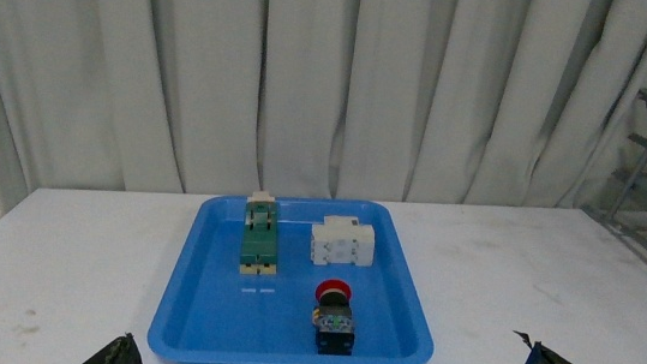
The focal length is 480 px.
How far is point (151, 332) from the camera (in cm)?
43.8
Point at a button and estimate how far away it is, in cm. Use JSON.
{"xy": [333, 318], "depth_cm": 45.9}
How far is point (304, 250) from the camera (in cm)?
62.2
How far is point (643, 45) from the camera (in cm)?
59.0
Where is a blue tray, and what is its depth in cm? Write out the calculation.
Position in the image: (210, 329)
Opposite edges: (171, 278), (415, 289)
Apparent size = √((415 − 171)² + (289 − 278)²) = 244 px
Actual size ≈ 25.9 cm
Depth = focal length × actual size / apparent size = 480 × 25.9 / 244 = 51.0 cm
